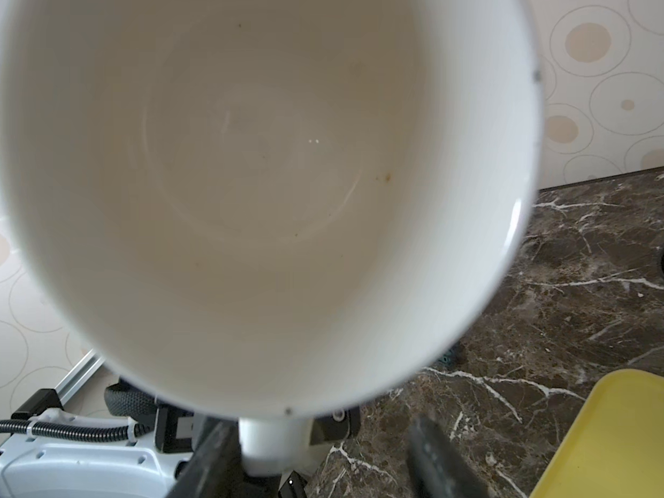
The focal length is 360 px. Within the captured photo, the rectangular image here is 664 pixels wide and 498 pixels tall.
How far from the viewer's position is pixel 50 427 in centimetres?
30.7

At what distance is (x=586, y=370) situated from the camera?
432 millimetres

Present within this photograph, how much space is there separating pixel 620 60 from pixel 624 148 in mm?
150

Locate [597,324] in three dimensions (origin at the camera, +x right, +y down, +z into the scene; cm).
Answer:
(33.1, 8.7, 45.9)

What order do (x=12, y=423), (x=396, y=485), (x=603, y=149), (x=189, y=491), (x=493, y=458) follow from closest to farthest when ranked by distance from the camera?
(x=189, y=491), (x=12, y=423), (x=493, y=458), (x=396, y=485), (x=603, y=149)

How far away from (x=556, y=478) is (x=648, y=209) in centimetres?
37.6

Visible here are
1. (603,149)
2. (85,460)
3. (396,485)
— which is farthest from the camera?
(603,149)

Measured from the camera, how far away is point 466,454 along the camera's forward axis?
0.474m

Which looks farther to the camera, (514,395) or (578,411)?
(514,395)

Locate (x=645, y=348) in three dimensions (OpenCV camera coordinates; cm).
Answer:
(33.9, 10.0, 40.1)

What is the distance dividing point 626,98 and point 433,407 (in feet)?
1.738

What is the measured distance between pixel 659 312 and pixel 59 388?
2.771 ft

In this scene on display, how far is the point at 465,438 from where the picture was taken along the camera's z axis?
1.614 feet

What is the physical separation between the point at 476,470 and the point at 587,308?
0.243 metres

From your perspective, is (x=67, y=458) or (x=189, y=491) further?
(x=67, y=458)

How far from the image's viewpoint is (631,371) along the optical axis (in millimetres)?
379

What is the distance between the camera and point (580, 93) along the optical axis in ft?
1.911

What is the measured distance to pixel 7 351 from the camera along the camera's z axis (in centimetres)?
58.0

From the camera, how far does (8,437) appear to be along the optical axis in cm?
31.4

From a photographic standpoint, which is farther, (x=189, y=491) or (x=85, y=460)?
(x=85, y=460)

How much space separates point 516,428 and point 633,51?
502 mm

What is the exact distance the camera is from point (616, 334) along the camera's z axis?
0.433 metres

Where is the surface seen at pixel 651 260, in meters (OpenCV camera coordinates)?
(0.404, 0.012, 0.462)
